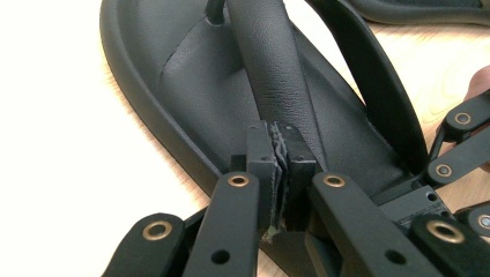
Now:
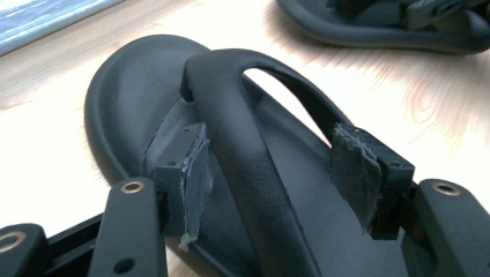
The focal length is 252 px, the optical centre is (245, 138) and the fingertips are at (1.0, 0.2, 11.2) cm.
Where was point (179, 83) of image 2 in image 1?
[205, 3]
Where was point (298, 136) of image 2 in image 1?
[327, 80]
